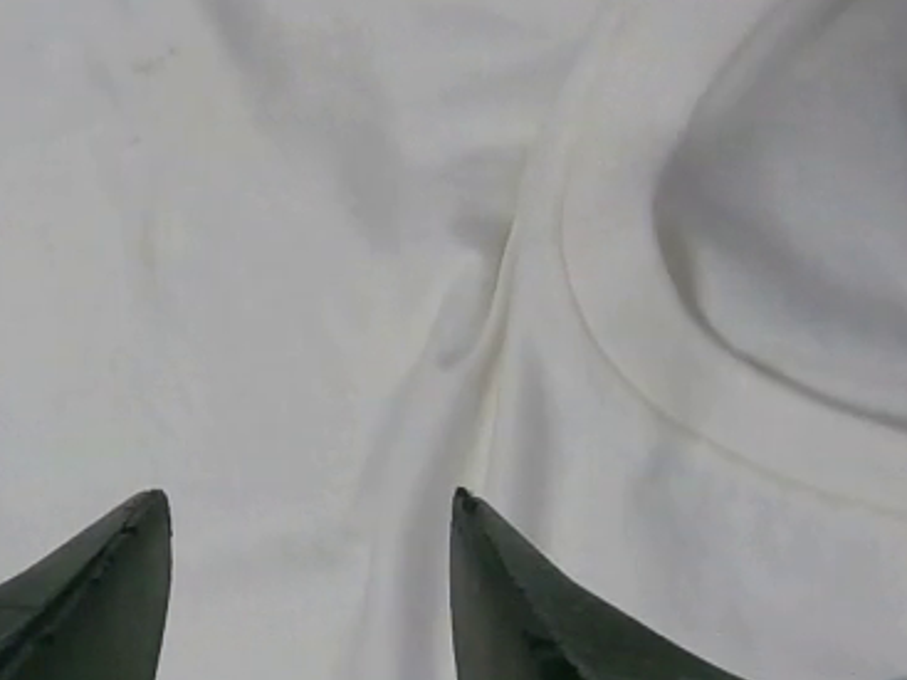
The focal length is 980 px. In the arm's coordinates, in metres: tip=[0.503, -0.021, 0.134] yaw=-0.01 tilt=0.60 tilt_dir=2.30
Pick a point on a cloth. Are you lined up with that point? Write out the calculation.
Cloth: pixel (302, 169)
Going straight down, the gripper lands at: (527, 276)
Error right in the picture ≈ -0.062 m
Error up in the picture ≈ 0.022 m
Picture right, in the arm's axes = (cos(yaw), sin(yaw)) = (cos(-0.01), sin(-0.01)) = (1.000, -0.010)
Picture up, in the arm's axes = (-sin(yaw), cos(yaw)) = (0.010, 1.000)
Move = error right × picture right + error up × picture up = -0.062 × (1.000, -0.010) + 0.022 × (0.010, 1.000) = (-0.062, 0.023) m
Goal = tip + move = (0.503, -0.021) + (-0.062, 0.023) = (0.441, 0.002) m
Length of the move = √((-0.062)² + 0.023²) = 0.066 m
Lined up (within 0.02 m)? 0.066 ≥ 0.02, so no
